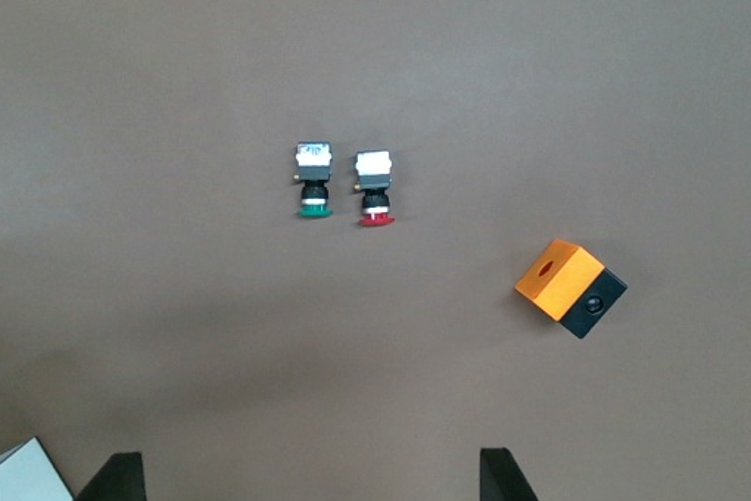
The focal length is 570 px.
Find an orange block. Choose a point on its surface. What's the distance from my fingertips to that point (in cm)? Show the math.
Where the fingertips would meet: at (313, 460), depth ≈ 16.4 cm
Orange block: at (564, 268), depth ≈ 56.0 cm
Forward = object depth − fingertip depth = 56.0 − 16.4 = 39.6 cm
Right of the fingertips ≈ 22.1 cm
Down from the fingertips ≈ -4.4 cm
Total distance = √(forward² + right² + down²) = √(39.6² + 22.1² + (-4.4)²) = 45.6 cm
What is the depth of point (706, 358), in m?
0.649
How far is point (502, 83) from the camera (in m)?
0.609
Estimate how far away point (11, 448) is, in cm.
67.7
